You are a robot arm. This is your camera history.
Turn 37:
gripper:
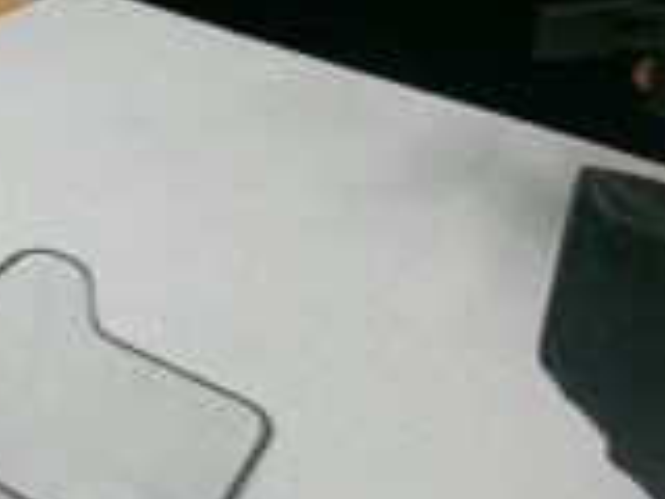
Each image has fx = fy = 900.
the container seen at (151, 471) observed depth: 19.2 centimetres
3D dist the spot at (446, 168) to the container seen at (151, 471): 33.8 centimetres
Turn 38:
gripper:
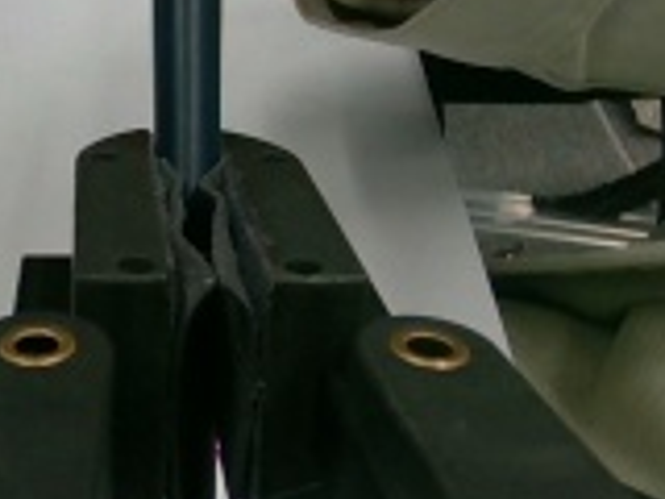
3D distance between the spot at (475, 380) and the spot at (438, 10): 21.2 centimetres
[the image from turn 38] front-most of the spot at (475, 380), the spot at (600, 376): the spot at (475, 380)
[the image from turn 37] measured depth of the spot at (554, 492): 31.7 centimetres
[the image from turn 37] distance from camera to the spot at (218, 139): 46.8 centimetres
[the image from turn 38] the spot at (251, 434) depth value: 8.6 centimetres
